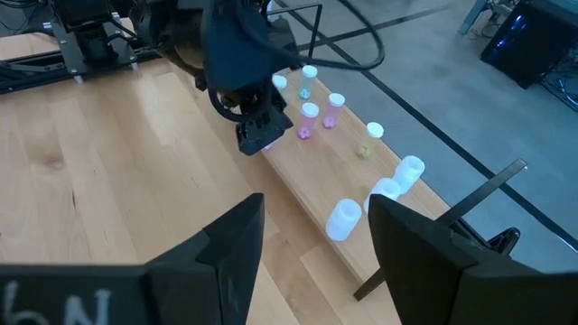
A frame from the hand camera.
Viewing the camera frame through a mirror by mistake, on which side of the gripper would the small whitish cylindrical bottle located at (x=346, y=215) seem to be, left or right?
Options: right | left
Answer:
left
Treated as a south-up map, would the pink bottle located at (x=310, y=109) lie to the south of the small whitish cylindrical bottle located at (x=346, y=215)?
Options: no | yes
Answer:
yes
